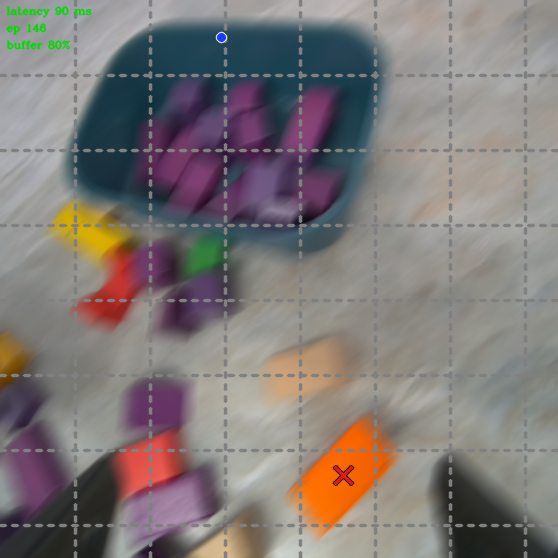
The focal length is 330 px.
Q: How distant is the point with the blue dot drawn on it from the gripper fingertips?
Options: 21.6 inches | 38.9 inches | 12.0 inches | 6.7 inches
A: 12.0 inches
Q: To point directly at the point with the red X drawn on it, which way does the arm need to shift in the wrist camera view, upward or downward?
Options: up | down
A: down
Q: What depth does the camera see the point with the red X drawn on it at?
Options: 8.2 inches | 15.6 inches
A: 8.2 inches
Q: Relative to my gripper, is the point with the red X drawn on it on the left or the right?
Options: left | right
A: right
